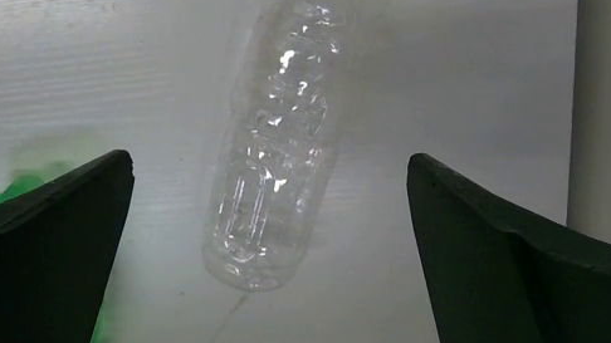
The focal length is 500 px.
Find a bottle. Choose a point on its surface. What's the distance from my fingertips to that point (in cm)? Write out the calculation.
Where the fingertips would meet: at (267, 162), depth: about 14.9 cm
Bottle: at (282, 137), depth: about 31.1 cm
Ahead = object depth - fingertip depth = 31.1 - 14.9 = 16.2 cm
Right of the fingertips: about 0.3 cm
Down from the fingertips: about 0.5 cm
Total distance = sqrt(ahead^2 + right^2 + down^2) = sqrt(16.2^2 + 0.3^2 + 0.5^2) = 16.2 cm
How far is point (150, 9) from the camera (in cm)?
28.9
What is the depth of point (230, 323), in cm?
34.4
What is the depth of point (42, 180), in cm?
30.9
